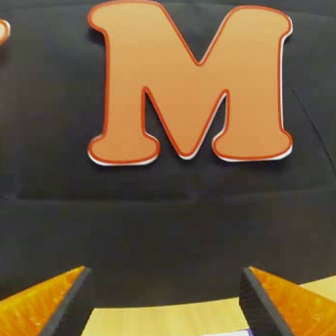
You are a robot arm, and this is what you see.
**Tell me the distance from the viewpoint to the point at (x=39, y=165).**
Looks like 22 in.

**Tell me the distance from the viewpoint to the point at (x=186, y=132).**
Looks like 22 in.

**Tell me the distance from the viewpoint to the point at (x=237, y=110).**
Looks like 22 in.

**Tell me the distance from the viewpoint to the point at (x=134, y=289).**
Looks like 26 in.

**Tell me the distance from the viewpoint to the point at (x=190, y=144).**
Looks like 22 in.

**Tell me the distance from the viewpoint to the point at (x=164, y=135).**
Looks like 22 in.

